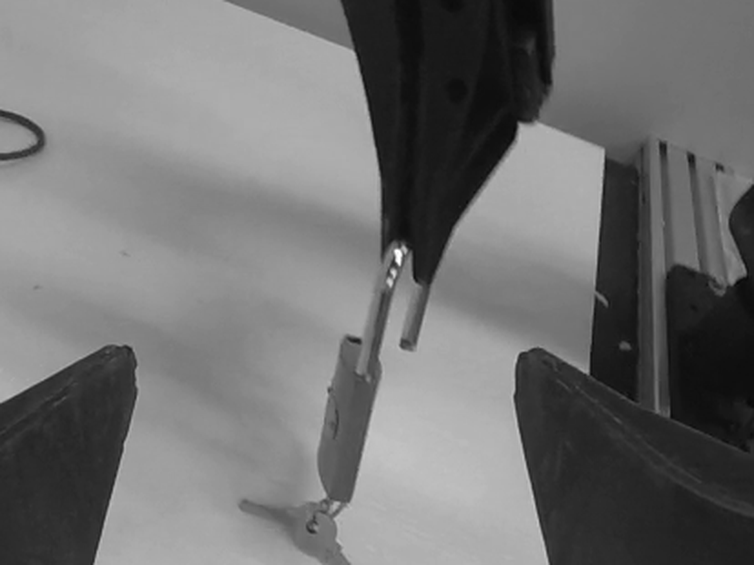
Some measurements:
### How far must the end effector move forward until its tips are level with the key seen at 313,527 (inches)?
Still 1.6 inches.

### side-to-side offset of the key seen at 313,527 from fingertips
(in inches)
It comes to 0.3 inches to the left.

